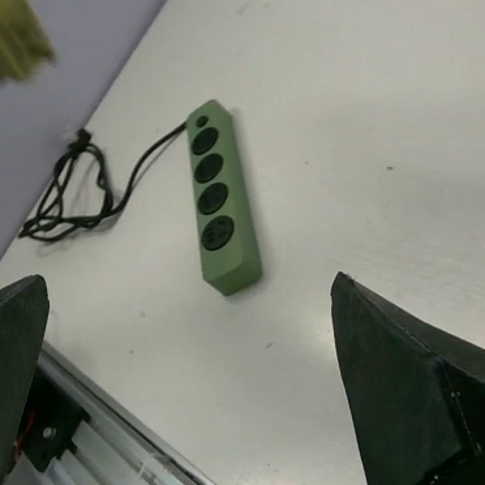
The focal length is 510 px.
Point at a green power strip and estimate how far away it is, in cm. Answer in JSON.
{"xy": [230, 258], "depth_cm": 44.4}
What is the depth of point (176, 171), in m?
0.621
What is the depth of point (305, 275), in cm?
42.0
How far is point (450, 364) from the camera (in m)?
0.083
